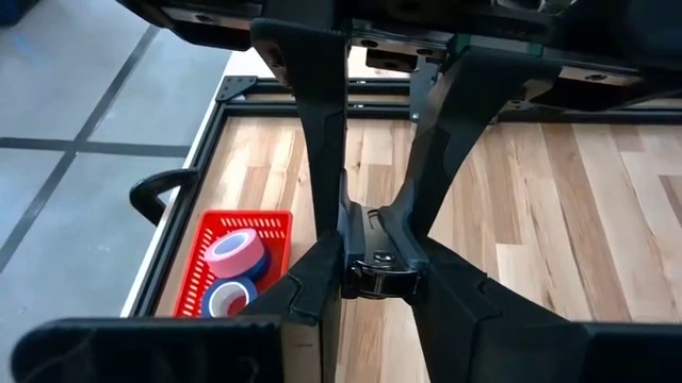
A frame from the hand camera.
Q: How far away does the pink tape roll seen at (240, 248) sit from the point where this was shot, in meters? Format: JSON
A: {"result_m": 0.373}
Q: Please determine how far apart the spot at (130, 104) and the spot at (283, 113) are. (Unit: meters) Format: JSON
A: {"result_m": 1.731}
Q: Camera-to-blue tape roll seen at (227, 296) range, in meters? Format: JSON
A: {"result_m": 0.374}
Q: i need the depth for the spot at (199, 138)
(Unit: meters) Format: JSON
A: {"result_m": 0.551}
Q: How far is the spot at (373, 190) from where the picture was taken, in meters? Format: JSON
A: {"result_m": 0.486}
